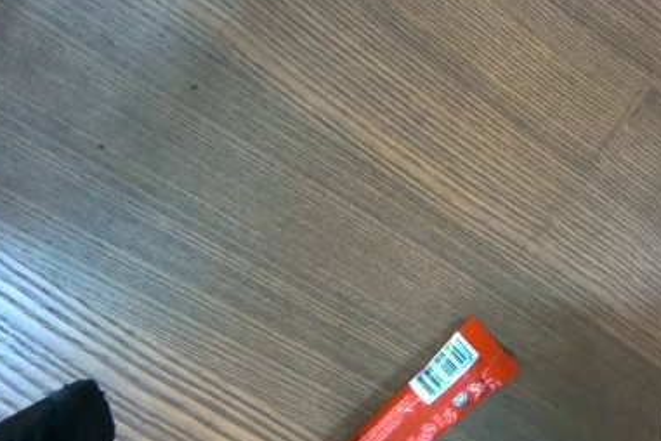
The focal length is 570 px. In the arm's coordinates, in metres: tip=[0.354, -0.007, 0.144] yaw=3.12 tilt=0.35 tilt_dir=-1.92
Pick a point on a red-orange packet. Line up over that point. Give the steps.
Red-orange packet: at (471, 367)
Going straight down, the gripper lands at: (353, 243)
Gap right in the image ~ 0.054 m
Gap up in the image ~ -0.057 m
Image right, in the arm's axes = (cos(yaw), sin(yaw)) = (cos(3.12), sin(3.12)) = (-1.000, 0.022)
Image up, in the arm's axes = (-sin(yaw), cos(yaw)) = (-0.022, -1.000)
Move = gap right * image right + gap up * image up = 0.054 * (-1.000, 0.022) + (-0.057) * (-0.022, -1.000) = (-0.053, 0.058) m
Goal = tip + move = (0.354, -0.007) + (-0.053, 0.058) = (0.301, 0.051) m
Length of the move = sqrt((-0.053)**2 + 0.058**2) = 0.079 m
Lined up to begin with (within 0.02 m)? 0.079 >= 0.02, so no
